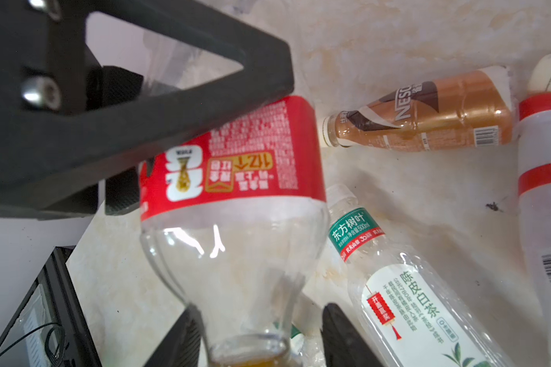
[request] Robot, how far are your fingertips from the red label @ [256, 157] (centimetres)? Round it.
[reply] Around 6 cm.
